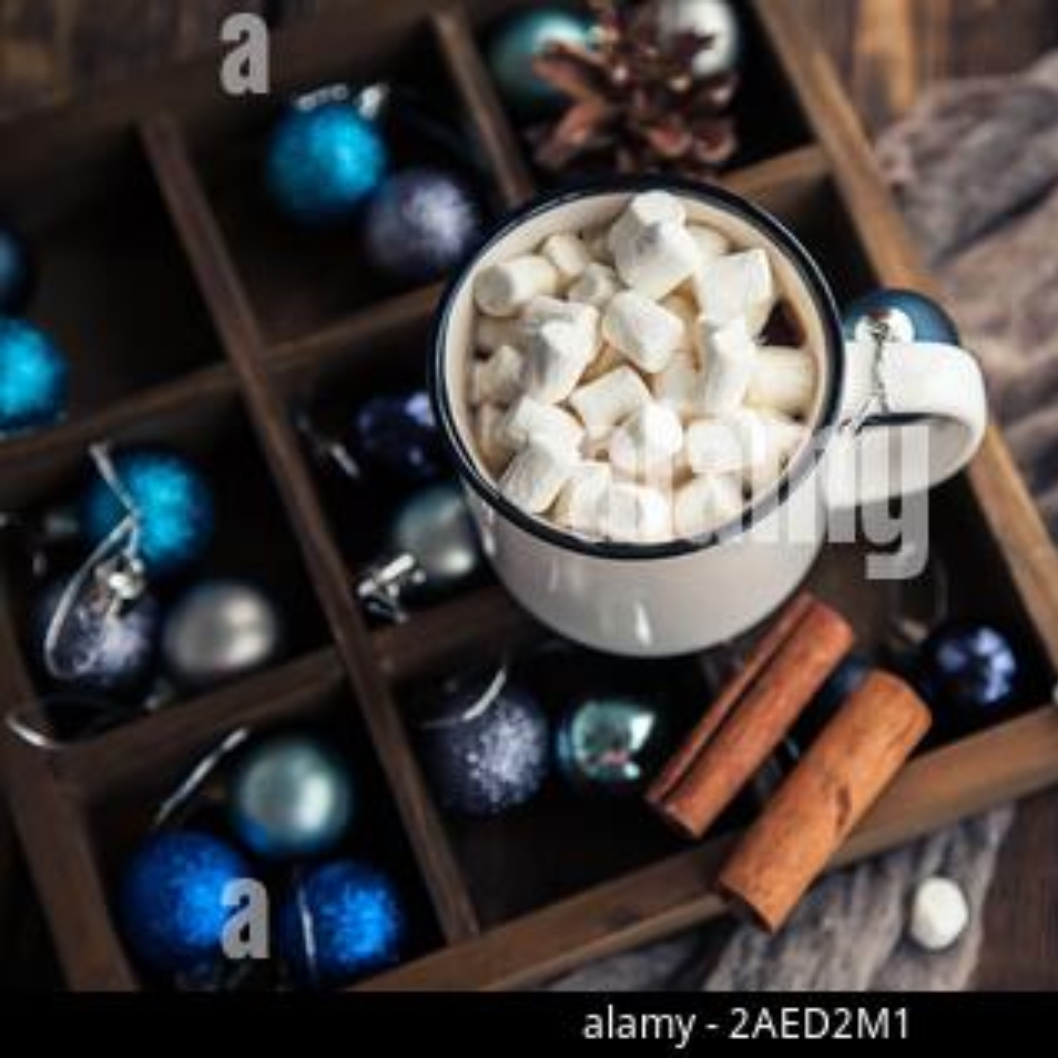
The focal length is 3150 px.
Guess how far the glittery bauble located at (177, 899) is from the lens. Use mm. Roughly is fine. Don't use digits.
Seven hundred eighty-eight millimetres
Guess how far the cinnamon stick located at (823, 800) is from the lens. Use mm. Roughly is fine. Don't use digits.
Seven hundred eighty-seven millimetres
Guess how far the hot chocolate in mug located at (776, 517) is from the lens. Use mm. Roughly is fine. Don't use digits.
Seven hundred forty-seven millimetres
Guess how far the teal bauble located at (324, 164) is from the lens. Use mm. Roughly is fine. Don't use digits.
Eight hundred thirty-one millimetres
